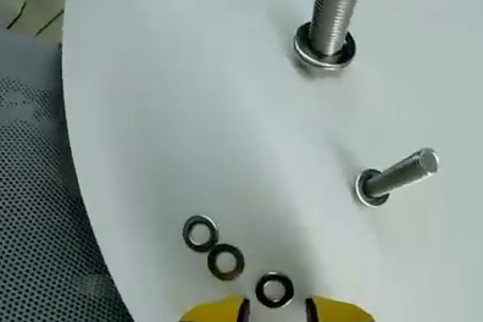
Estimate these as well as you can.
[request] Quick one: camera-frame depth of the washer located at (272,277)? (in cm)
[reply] Somewhere near 12.9 cm.
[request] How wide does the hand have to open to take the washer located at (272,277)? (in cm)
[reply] Roughly 2.0 cm.
